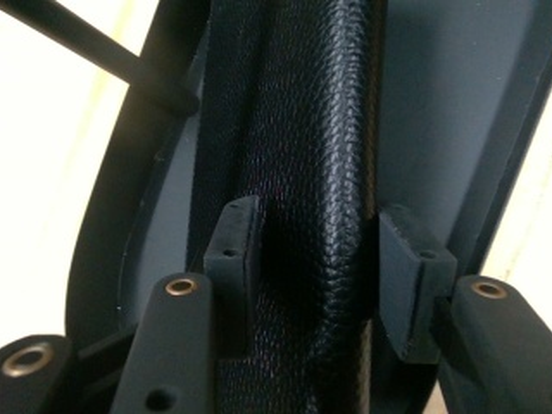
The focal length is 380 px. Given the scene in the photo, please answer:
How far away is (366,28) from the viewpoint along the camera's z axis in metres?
0.09

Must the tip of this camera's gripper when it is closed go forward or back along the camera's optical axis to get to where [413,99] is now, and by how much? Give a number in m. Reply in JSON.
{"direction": "forward", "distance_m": 0.030}

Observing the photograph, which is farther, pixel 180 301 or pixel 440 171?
pixel 440 171

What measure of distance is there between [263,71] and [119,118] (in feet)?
0.27

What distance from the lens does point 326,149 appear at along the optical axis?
92mm

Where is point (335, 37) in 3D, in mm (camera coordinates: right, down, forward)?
(15, -43, 94)

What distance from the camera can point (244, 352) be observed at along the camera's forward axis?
0.08m

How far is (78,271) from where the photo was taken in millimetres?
172

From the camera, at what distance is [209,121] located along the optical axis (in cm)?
15.1

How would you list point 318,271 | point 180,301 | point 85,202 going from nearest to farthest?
point 180,301, point 318,271, point 85,202

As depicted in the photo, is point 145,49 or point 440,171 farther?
point 145,49

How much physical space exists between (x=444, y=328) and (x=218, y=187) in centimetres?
9.1

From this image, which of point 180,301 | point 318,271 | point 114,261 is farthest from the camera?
point 114,261

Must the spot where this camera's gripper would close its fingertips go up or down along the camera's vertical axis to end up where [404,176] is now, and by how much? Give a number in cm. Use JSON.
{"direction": "up", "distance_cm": 1.9}

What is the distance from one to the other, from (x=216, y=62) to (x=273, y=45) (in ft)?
0.15

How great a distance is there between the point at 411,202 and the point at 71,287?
0.15 meters

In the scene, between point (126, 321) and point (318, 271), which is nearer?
point (318, 271)

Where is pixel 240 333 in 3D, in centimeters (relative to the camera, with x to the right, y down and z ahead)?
(-0.7, 2.6, 7.7)

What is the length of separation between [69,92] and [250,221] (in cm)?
21.0

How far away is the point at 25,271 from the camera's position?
0.23 m

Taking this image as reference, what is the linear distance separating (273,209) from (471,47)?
10.0 centimetres

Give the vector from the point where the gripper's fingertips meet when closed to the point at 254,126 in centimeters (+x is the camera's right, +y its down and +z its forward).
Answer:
(-1.6, -3.3, 0.4)

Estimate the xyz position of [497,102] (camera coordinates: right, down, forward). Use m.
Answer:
(0.078, -0.037, 0.131)

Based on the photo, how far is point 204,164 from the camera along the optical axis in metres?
0.15

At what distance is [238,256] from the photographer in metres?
0.07

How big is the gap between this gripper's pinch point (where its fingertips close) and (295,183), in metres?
0.02

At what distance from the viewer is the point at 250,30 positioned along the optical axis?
0.427 feet
